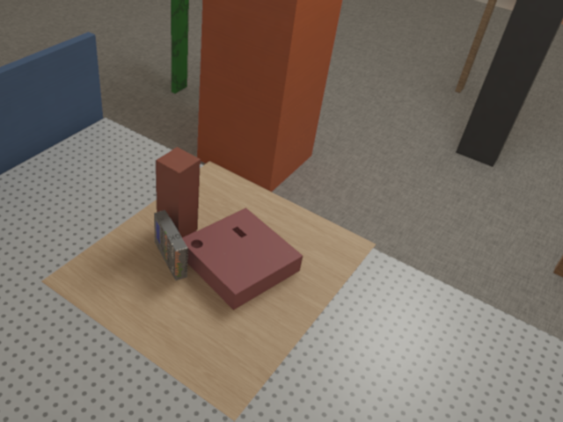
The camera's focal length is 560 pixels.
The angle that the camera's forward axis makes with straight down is 50°.
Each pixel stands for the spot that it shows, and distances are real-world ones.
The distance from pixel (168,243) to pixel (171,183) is 94 mm.
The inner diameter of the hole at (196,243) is 20 mm.
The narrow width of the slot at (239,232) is 13 mm.
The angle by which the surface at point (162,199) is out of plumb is 0°.
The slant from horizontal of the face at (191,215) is 90°.
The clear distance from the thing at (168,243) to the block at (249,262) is 7 mm.
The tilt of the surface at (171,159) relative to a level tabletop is 0°.
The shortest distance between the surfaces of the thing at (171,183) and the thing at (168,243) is 5 mm.
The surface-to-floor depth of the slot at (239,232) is 15 mm.
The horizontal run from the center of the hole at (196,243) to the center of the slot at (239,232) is 77 mm.
